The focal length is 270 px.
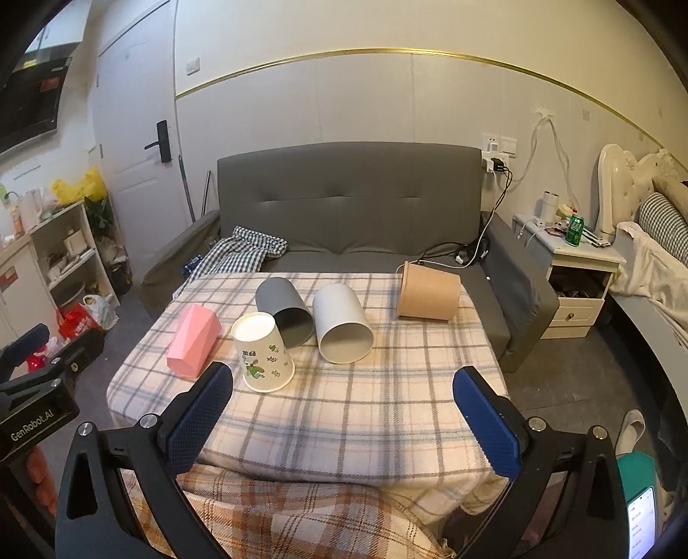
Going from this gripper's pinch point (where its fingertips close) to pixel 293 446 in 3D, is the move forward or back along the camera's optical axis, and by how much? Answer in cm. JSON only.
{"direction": "forward", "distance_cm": 10.6}

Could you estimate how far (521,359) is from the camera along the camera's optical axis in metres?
0.659

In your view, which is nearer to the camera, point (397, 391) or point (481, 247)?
point (397, 391)

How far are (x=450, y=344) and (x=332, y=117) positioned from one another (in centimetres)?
98.6

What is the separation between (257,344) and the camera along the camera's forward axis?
26.6cm

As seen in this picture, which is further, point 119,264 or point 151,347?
point 119,264

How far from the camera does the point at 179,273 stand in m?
0.914

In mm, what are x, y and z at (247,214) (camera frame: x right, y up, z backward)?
(-423, 326, -1076)

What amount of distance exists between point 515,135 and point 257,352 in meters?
1.220

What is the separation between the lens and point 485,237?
90.1 centimetres

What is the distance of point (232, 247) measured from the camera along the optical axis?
3.247 ft

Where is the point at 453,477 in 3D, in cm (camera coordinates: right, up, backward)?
(10.6, -18.3, -19.3)

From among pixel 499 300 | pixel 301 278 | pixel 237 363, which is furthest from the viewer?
pixel 499 300

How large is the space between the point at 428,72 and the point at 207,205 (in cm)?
121.0

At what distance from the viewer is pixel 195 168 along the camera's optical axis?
111.5cm

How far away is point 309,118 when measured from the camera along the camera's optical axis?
93.3 centimetres

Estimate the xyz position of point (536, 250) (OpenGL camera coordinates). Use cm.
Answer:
(75.6, 15.4, -83.5)

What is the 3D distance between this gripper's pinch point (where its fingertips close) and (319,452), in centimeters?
16.5

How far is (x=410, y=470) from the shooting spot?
206mm

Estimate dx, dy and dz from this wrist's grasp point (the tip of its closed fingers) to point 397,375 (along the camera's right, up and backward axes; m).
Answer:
(0.065, -0.070, -0.183)

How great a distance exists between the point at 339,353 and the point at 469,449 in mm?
201

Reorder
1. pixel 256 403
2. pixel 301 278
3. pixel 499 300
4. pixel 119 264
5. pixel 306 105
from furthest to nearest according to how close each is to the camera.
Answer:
pixel 119 264 > pixel 306 105 > pixel 499 300 > pixel 301 278 > pixel 256 403

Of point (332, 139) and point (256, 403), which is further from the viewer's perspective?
point (332, 139)

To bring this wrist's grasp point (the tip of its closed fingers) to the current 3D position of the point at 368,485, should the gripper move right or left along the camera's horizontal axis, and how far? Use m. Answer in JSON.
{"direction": "right", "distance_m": 0.023}

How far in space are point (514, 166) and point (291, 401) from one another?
47.34 inches

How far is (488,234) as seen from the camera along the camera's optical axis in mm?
876

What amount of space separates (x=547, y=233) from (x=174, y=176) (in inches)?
71.39
